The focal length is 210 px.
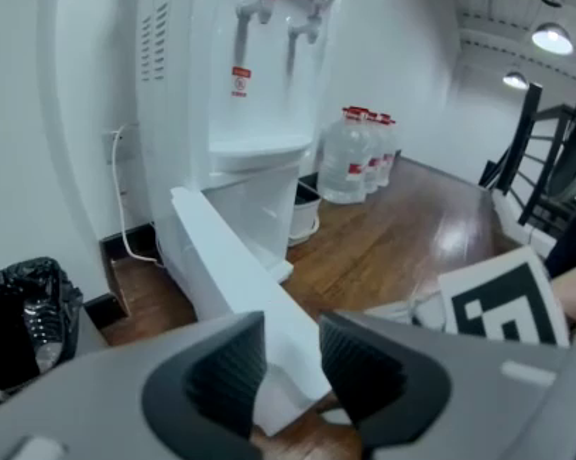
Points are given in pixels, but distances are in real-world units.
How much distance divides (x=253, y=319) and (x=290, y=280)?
580 millimetres

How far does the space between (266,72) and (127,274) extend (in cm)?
67.0

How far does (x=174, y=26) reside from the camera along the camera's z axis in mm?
171

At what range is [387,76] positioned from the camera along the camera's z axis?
4.411ft

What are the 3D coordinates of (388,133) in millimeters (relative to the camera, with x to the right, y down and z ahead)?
(670, -620, 1236)

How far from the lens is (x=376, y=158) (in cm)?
120.4

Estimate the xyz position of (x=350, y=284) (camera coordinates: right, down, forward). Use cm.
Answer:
(20.8, 18.2, 68.9)

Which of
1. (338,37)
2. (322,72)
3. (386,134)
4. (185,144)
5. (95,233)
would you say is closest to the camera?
(185,144)

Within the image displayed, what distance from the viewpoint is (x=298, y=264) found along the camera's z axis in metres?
0.73

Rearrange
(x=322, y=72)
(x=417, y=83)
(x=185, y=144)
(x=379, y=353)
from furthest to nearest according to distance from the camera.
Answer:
(x=417, y=83)
(x=322, y=72)
(x=185, y=144)
(x=379, y=353)

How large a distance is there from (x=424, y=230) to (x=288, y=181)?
924mm

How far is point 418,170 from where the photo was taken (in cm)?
212.9

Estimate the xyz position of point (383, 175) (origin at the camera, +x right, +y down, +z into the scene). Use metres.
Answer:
(0.707, -0.391, 1.466)

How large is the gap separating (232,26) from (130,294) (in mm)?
671

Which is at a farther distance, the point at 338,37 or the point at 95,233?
the point at 338,37

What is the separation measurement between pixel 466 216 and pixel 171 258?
5.864 ft

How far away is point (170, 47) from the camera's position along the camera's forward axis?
0.631 feet

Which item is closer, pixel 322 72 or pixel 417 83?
pixel 322 72

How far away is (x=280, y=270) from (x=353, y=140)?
2.475 feet

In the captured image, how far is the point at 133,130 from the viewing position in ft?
1.55

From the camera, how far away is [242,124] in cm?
30.4

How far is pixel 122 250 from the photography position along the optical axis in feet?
1.97

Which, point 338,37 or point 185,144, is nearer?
point 185,144
